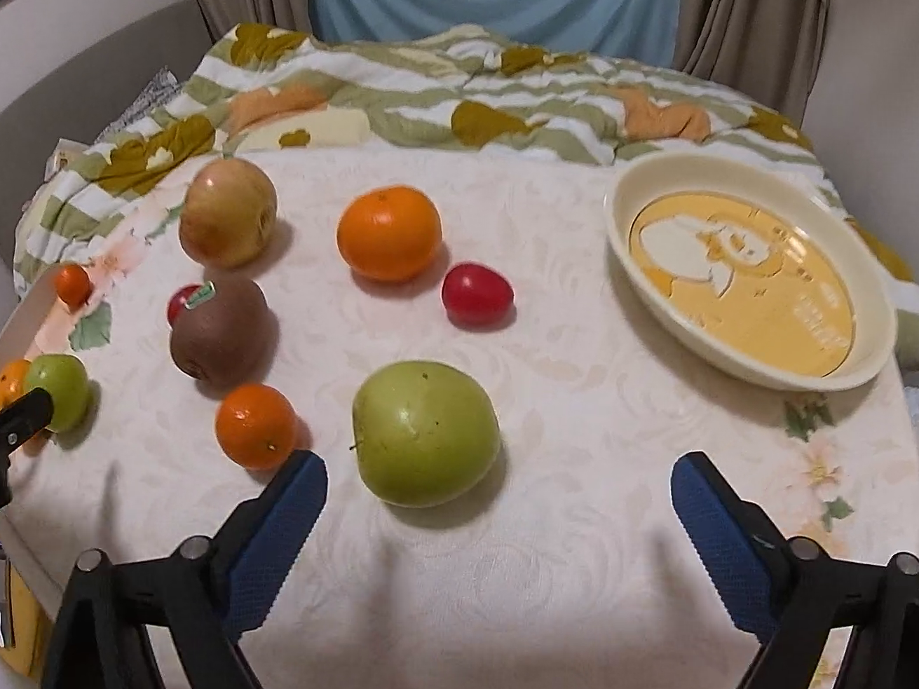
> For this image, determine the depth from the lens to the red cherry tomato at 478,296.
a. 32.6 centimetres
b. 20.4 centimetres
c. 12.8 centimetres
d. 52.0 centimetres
b. 20.4 centimetres
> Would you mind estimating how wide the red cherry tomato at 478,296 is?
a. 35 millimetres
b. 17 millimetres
a. 35 millimetres
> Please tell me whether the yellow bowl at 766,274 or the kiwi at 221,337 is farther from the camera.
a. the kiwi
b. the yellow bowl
b. the yellow bowl
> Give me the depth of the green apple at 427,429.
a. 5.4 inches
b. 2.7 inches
a. 5.4 inches
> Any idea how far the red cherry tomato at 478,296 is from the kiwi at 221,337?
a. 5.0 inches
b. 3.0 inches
a. 5.0 inches
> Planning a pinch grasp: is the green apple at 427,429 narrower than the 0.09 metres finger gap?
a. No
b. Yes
b. Yes
